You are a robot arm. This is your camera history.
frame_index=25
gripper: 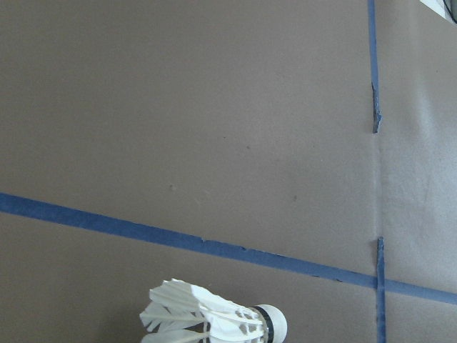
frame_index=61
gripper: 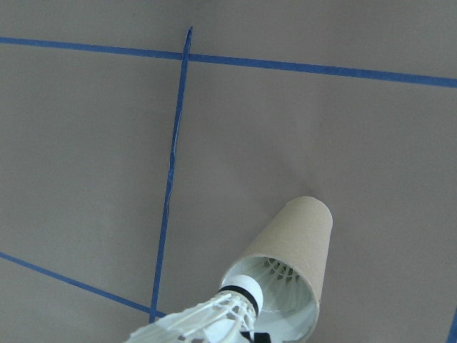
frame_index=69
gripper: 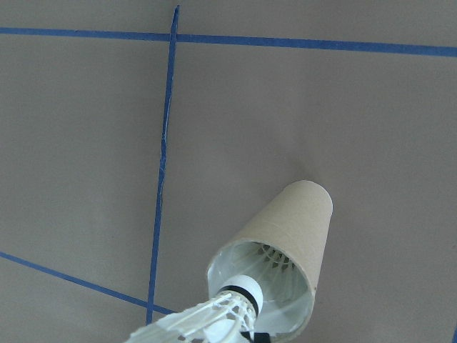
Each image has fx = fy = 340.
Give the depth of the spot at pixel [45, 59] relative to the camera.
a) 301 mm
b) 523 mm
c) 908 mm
b
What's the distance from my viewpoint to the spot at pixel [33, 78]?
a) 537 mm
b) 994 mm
a
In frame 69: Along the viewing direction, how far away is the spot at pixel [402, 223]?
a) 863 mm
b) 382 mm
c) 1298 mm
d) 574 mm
b
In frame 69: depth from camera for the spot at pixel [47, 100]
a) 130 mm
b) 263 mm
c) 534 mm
c
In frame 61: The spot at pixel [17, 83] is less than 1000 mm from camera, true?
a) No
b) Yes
b
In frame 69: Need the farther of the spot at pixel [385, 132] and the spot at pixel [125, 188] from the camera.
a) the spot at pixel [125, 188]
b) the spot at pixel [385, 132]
a
